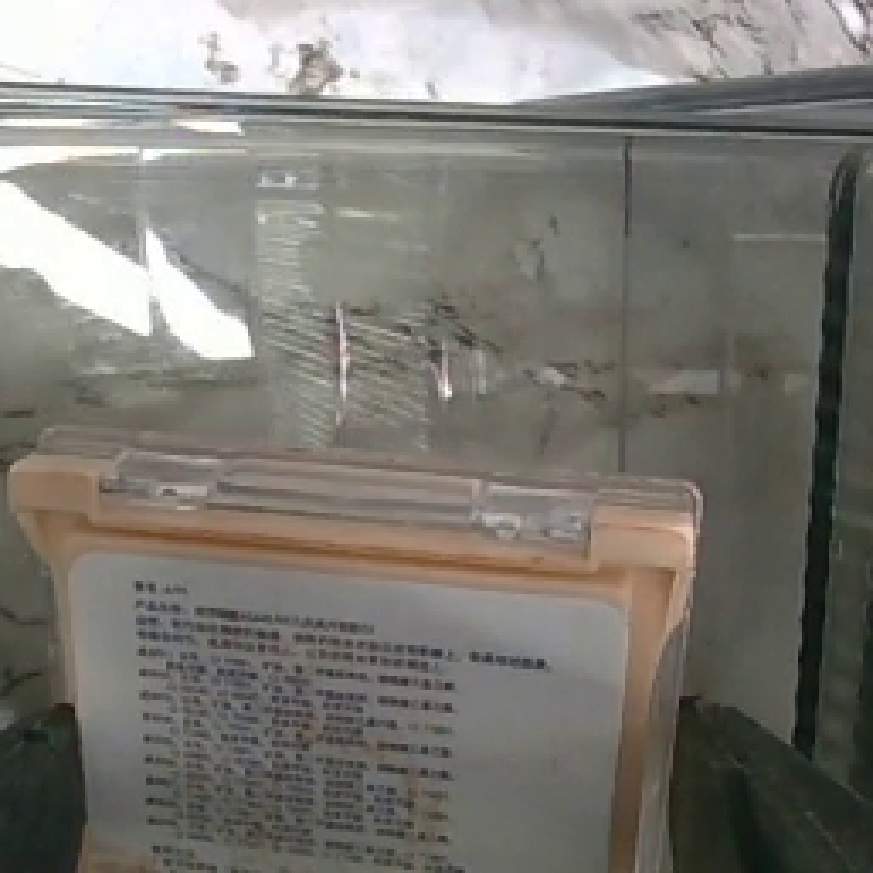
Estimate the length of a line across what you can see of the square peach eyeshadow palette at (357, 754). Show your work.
True size ≈ 6.2 cm
Endpoints: (80, 724), (664, 789)
Size in the image = √((664 - 80)² + (789 - 724)²) = 588 px
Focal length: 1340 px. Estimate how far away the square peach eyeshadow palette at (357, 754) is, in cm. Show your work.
Depth = focal length · true size / size in the image = 1340 · 6.2 / 588 = 14.1 cm
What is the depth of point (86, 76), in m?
0.160
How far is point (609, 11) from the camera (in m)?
0.192
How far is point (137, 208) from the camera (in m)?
0.167
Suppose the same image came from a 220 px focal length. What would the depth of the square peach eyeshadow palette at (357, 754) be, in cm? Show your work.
Depth = focal length · true size / size in the image = 220 · 6.2 / 588 = 2.3 cm
